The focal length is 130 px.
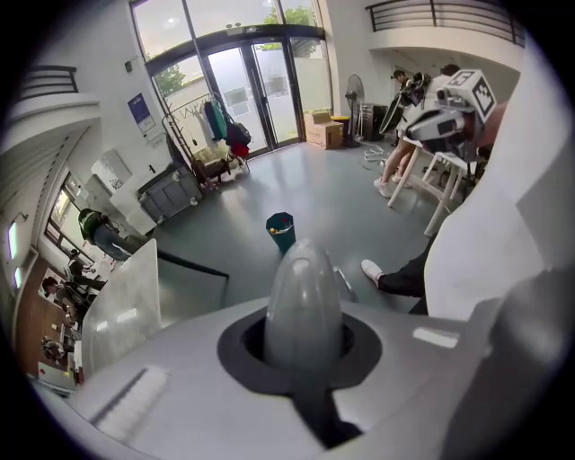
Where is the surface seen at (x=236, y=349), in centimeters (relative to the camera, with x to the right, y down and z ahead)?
(-3.1, 7.3, 6.2)

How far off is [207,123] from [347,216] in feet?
7.730

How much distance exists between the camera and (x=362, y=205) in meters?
1.341

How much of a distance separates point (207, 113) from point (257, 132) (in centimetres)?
113.0

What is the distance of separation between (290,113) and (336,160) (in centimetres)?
155.1

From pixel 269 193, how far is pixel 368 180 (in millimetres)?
1346

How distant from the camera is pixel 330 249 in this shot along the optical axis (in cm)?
110.7

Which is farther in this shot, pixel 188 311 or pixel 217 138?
pixel 217 138

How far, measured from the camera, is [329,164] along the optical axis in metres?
1.983

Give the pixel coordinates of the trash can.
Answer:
[280, 232]

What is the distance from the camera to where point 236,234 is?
1.432m

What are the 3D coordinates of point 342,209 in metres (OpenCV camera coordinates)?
(0.559, -0.193, 1.352)

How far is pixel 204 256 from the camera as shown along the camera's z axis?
1.325 m

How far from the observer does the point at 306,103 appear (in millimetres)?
2299

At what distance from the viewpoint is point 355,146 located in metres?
2.325

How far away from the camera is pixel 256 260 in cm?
118.5

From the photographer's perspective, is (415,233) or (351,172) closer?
(415,233)

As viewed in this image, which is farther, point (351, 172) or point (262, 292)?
point (351, 172)
